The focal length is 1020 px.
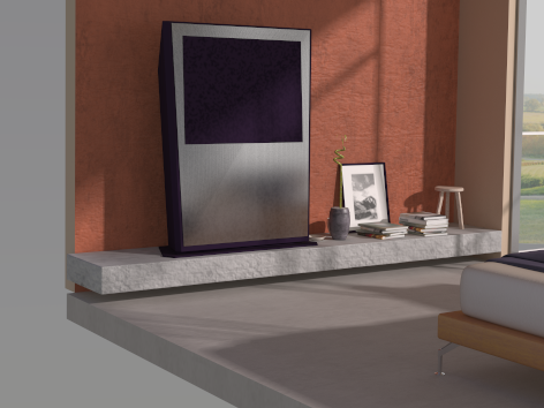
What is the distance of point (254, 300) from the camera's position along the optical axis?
688 centimetres

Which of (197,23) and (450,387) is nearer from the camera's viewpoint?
(450,387)

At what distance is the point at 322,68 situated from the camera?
7982mm

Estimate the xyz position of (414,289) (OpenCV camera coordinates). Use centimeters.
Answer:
(102, 61, 730)

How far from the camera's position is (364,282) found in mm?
7533

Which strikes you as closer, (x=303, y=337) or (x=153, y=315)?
(x=303, y=337)

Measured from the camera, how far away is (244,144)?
7.15m

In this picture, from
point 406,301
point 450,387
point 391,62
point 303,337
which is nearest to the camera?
point 450,387

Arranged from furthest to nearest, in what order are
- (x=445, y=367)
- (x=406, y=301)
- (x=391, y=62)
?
(x=391, y=62) → (x=406, y=301) → (x=445, y=367)

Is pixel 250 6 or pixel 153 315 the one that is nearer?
pixel 153 315

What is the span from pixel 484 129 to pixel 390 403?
4331mm

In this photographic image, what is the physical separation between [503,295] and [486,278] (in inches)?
5.4

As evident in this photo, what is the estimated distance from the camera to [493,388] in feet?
16.1

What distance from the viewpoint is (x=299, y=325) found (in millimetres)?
6170

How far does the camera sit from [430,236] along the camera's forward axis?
8.02 metres

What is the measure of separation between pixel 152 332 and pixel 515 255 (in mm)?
2125

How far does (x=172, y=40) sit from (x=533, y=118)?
19.4 metres

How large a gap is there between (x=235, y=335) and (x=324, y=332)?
0.53m

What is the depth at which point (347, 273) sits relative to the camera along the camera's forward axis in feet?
25.9

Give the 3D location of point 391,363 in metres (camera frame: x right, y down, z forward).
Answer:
(0.62, 0.83, 5.35)

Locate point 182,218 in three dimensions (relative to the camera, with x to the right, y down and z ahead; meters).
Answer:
(-0.60, 0.10, 6.90)

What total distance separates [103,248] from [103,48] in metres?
1.37

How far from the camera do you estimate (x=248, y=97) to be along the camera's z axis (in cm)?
714
